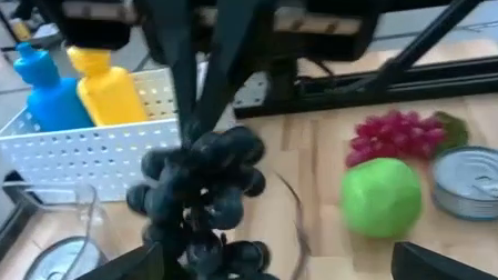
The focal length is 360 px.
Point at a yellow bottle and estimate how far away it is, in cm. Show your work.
Location: (107, 90)
Edges: (80, 96), (129, 74)
Apparent size = √((129 - 80)² + (96 - 74)²) = 54 px
Actual size ≈ 7.0 cm
Distance = focal length · actual size / apparent size = 360 · 7.0 / 54 = 46.7 cm
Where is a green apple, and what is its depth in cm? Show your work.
Location: (380, 196)
Edges: (341, 197), (422, 197)
Apparent size = 422 - 341 = 81 px
Actual size ≈ 7.5 cm
Distance = focal length · actual size / apparent size = 360 · 7.5 / 81 = 33.3 cm
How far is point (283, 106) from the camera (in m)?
0.58
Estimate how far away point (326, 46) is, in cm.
22.3
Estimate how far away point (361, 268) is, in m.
0.36
